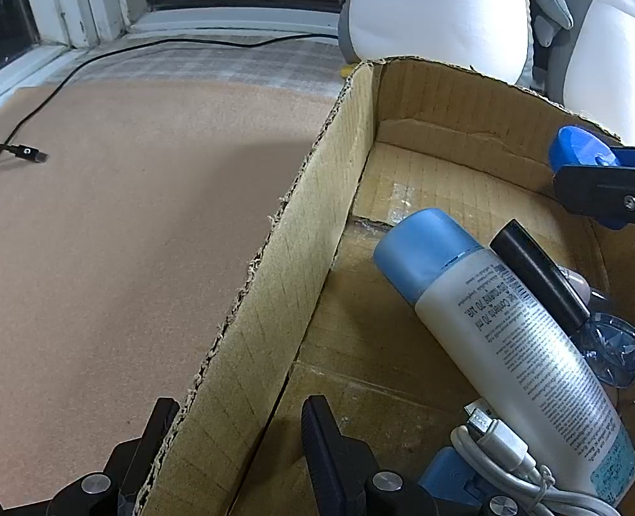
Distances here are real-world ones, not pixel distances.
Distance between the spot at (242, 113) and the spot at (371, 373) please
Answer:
Estimated: 208 millimeters.
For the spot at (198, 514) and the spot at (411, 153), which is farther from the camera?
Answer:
The spot at (411, 153) is deeper.
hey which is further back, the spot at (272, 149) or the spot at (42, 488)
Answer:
My answer is the spot at (272, 149).
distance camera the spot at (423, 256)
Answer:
149 millimeters, roughly.
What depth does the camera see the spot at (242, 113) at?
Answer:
It's about 269 millimeters away.
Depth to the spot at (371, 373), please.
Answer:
I'd estimate 140 millimeters.
